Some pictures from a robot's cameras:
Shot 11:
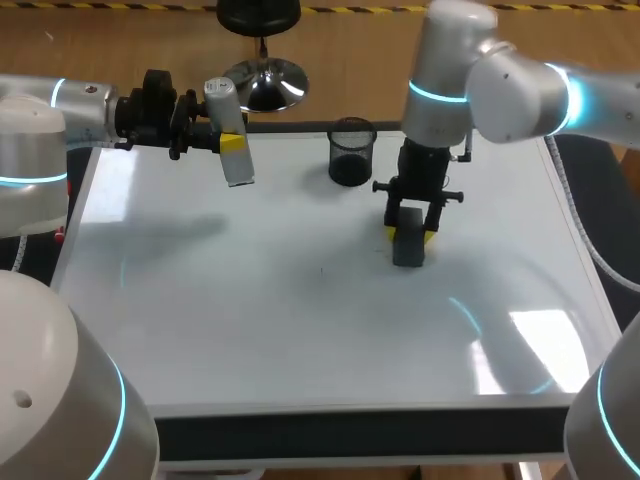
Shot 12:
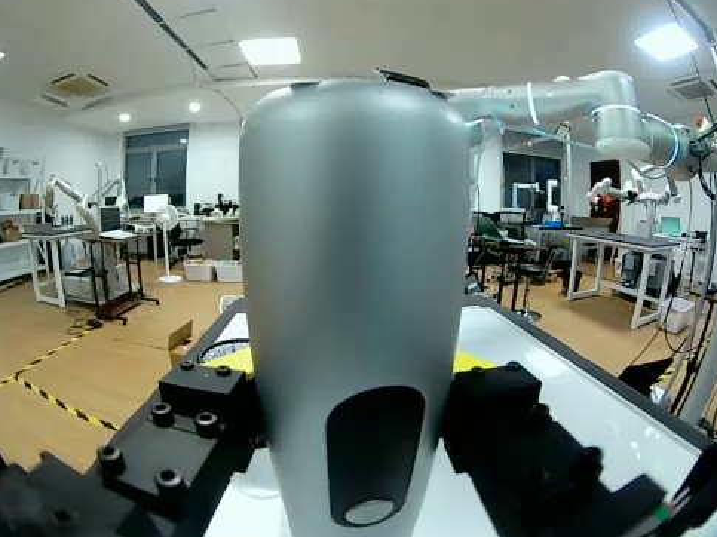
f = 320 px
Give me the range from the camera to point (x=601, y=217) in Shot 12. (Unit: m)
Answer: Depth: 4.55 metres.
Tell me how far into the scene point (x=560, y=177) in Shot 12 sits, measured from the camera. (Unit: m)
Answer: 4.84 metres or so.
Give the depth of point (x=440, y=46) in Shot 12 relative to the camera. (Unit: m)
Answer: 2.55 metres.
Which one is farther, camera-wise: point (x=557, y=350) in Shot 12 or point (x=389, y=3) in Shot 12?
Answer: Point (x=389, y=3) in Shot 12 is further.
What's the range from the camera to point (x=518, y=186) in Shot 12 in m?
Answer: It's 4.77 metres away.
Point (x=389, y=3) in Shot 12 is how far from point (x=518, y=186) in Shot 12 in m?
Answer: Around 3.94 metres, point to point.
